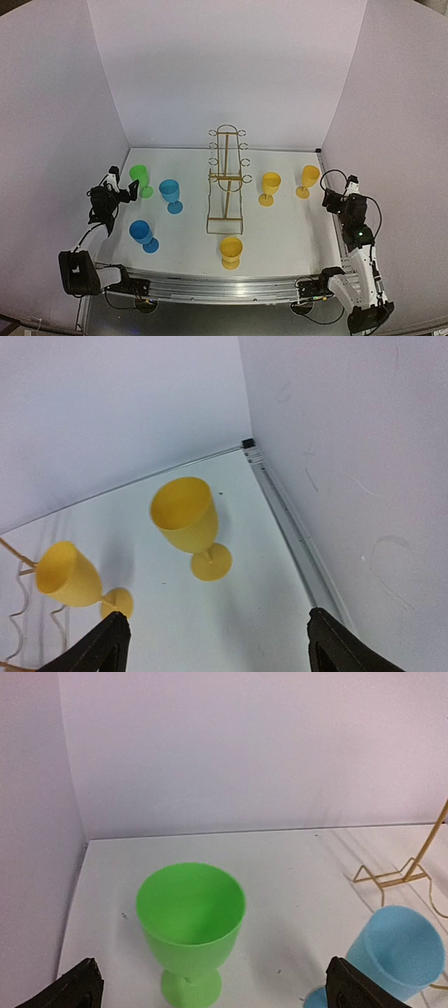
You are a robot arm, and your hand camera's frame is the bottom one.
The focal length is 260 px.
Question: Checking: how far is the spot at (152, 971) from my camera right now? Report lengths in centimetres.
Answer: 30.0 cm

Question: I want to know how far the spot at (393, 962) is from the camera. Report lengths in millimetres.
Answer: 214 mm

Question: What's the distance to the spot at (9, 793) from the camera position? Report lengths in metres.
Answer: 0.216 m

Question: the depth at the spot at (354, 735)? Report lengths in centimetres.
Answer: 50.0 cm

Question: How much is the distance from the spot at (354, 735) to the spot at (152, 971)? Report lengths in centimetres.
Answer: 58.2 cm

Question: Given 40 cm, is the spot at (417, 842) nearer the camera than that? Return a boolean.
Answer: false

